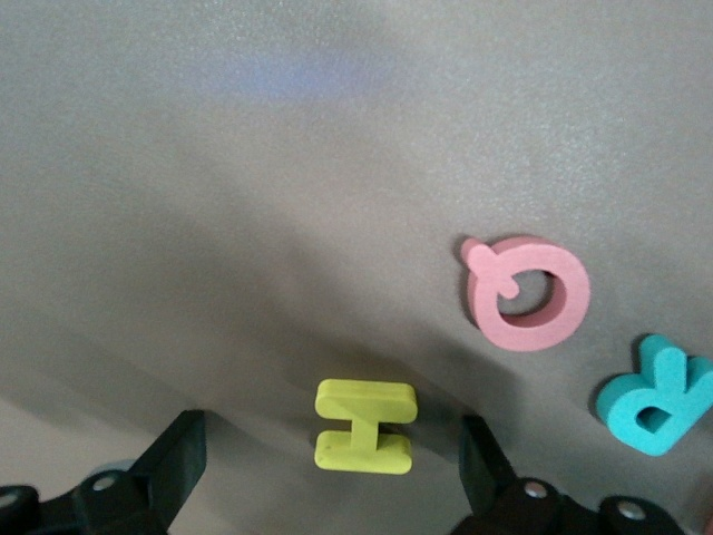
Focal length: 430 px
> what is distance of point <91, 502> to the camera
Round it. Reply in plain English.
The distance from the camera to point <91, 502> is 10 cm.
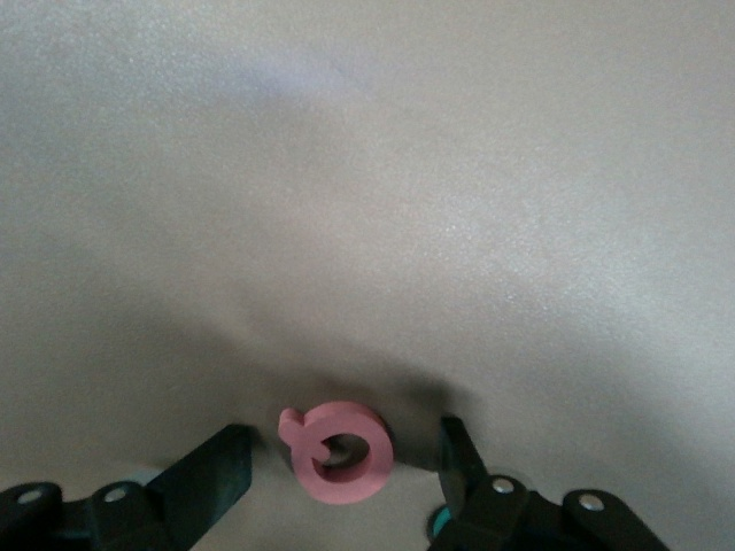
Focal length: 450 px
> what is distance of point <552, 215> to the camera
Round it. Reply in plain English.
The distance from the camera to point <552, 215> is 14 cm.
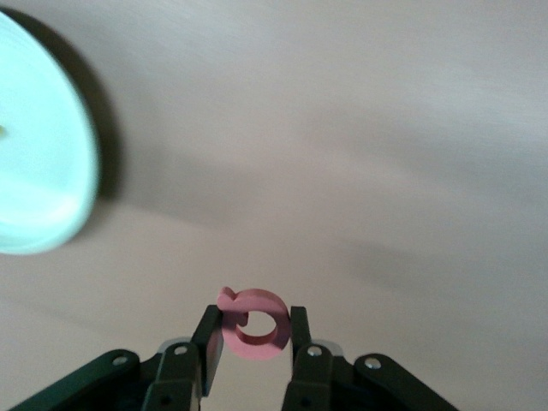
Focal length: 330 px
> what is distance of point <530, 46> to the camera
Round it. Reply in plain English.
The distance from the camera to point <530, 46> is 21 cm.
